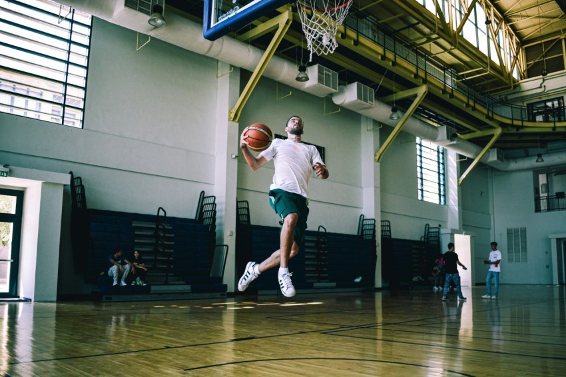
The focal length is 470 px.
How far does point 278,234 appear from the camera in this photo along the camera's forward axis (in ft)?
44.1

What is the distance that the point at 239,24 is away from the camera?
7.08 meters

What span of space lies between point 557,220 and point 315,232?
15.2 meters

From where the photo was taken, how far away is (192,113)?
41.5 feet

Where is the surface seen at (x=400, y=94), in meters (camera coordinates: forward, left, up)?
(16.80, -4.19, 3.34)

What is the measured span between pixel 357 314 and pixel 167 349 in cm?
420

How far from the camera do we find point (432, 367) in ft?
9.02

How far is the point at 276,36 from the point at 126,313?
766 centimetres

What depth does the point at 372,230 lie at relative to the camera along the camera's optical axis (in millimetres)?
17094

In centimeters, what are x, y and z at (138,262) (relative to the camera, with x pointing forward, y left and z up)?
(997, 305, -157)

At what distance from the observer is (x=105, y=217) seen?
986 cm

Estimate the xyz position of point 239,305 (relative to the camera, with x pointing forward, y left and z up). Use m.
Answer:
(8.59, 0.80, -2.13)

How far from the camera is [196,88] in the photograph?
12836mm

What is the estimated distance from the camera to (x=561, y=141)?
2373cm

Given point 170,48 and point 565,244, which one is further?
point 565,244

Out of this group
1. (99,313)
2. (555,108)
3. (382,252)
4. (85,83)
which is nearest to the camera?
(99,313)

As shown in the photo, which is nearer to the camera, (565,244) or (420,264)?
(420,264)

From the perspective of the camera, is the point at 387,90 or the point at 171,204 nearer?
the point at 171,204

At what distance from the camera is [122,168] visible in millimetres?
10992

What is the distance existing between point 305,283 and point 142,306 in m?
6.23

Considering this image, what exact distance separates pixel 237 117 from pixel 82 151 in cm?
412

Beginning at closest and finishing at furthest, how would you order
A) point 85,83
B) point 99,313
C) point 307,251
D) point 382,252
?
point 99,313 < point 85,83 < point 307,251 < point 382,252

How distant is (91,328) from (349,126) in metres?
14.2
